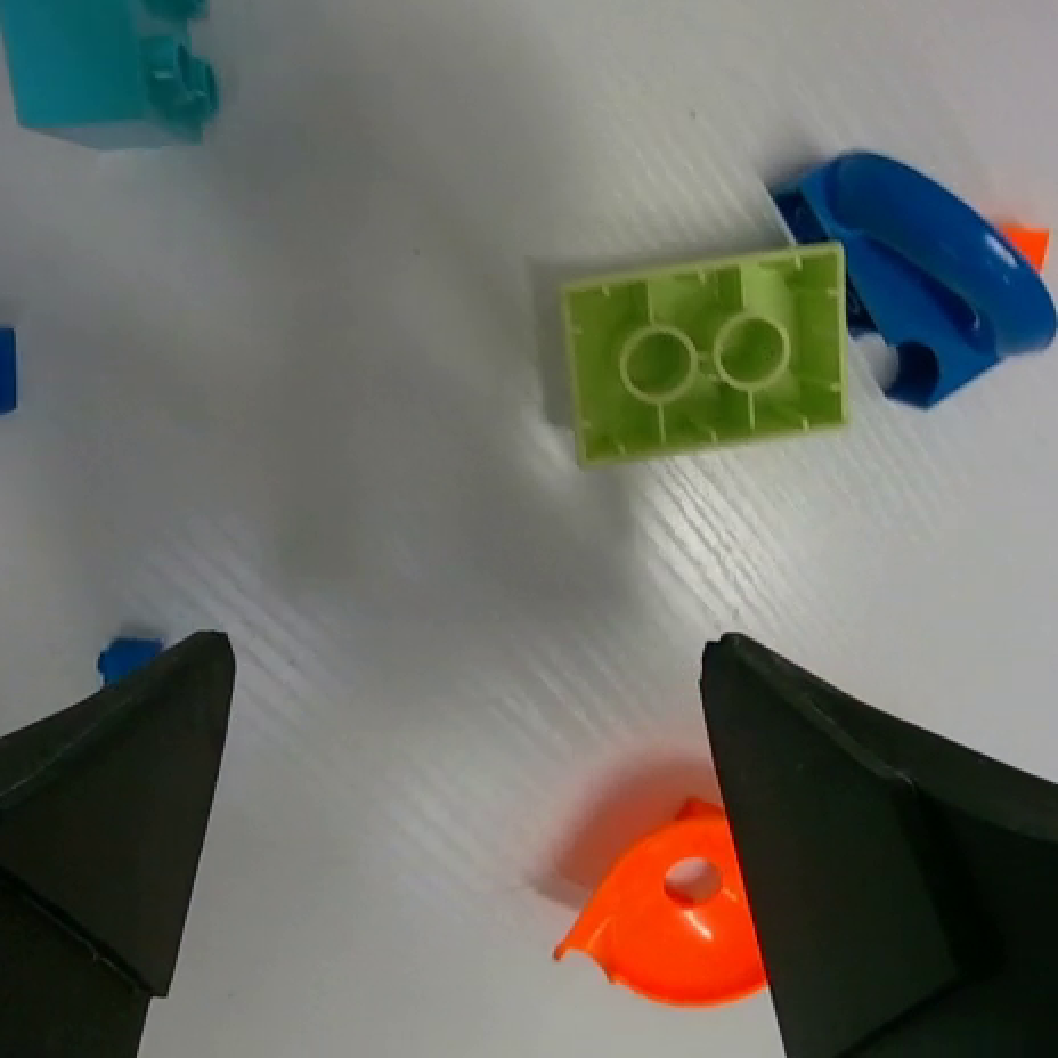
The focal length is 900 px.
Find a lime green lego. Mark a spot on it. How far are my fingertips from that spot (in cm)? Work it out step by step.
Where the fingertips would meet: pixel (464, 652), depth ≈ 14.9 cm
Lime green lego: pixel (696, 356), depth ≈ 15.1 cm
Ahead = object depth - fingertip depth = 15.1 - 14.9 = 0.2 cm
Right of the fingertips ≈ 3.9 cm
Down from the fingertips ≈ -4.9 cm
Distance = √(ahead² + right² + down²) = √(0.2² + 3.9² + (-4.9)²) = 6.3 cm
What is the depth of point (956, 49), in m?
0.158
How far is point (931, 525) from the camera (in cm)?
18.3
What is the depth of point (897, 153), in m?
0.163
